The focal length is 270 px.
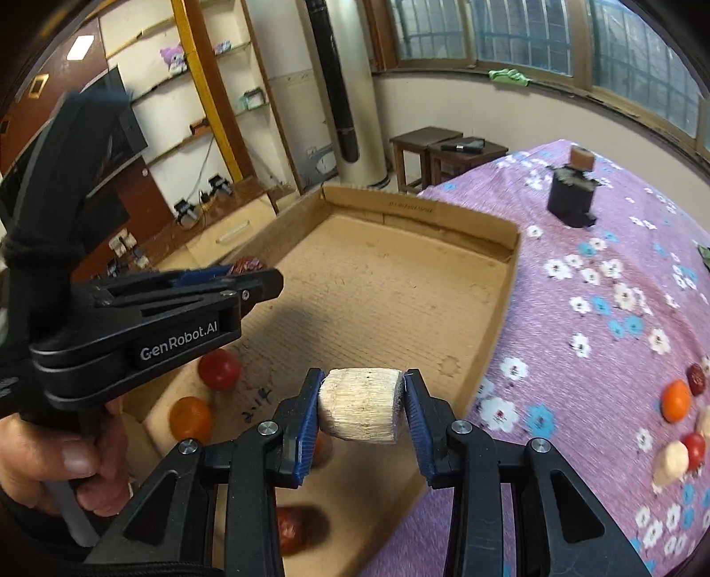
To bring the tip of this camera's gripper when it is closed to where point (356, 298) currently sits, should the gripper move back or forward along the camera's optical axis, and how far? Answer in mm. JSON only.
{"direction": "forward", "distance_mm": 77}

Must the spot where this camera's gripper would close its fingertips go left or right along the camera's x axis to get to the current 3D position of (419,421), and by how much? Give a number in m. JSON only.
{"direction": "right", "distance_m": 0.018}

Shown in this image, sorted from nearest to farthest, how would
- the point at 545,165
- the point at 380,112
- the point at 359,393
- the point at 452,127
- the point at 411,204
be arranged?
the point at 359,393, the point at 411,204, the point at 545,165, the point at 452,127, the point at 380,112

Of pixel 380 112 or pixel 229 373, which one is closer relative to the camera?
pixel 229 373

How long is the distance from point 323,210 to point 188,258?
145.4 cm

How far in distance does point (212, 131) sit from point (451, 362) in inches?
74.62

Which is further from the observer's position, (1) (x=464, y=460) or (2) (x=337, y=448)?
(2) (x=337, y=448)

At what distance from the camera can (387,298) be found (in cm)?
20.2

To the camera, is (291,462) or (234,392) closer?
(291,462)

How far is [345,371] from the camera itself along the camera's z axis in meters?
0.112

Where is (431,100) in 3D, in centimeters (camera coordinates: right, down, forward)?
(41.4, -122.3, 125.3)

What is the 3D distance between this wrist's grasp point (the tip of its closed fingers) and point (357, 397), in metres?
0.030

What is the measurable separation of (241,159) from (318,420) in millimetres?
1905

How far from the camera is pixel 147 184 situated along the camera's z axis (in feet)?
4.037

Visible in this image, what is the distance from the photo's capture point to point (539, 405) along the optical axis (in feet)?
0.461

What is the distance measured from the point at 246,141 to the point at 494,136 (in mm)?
1551

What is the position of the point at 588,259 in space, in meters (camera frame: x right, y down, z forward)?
(0.225, -0.046, 0.199)

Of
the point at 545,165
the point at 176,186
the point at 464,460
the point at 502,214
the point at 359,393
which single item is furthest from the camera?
the point at 176,186

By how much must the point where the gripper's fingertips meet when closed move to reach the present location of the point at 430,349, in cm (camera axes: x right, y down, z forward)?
(4.3, -0.9, 4.1)

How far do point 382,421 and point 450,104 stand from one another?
5.503 feet

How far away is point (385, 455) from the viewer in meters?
0.134

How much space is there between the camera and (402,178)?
145.9 centimetres

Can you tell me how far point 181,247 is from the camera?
4.199 ft

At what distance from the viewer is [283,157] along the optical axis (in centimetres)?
165.6

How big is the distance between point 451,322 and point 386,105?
77.94 inches

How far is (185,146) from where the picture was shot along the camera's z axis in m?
1.269

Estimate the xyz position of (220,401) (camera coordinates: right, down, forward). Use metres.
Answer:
(-0.099, 0.067, 0.166)
